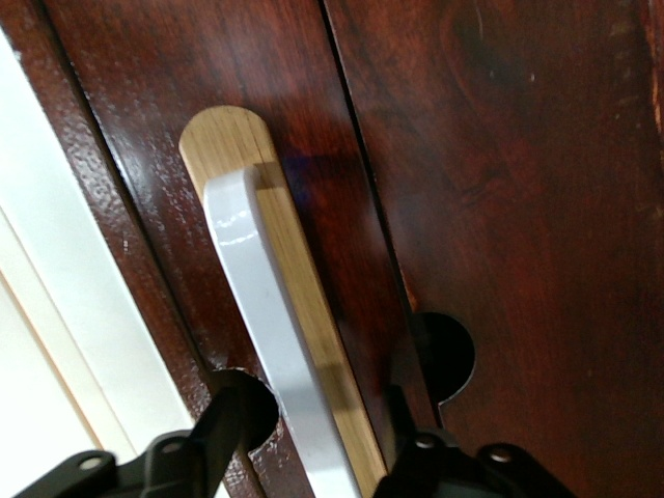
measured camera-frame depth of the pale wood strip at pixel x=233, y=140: 13 centimetres.
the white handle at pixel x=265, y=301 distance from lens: 11 centimetres.
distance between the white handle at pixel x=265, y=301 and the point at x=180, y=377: 7 centimetres.
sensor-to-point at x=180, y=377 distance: 16 centimetres.
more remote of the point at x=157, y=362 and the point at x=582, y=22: The point at x=157, y=362.
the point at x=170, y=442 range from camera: 11 centimetres.
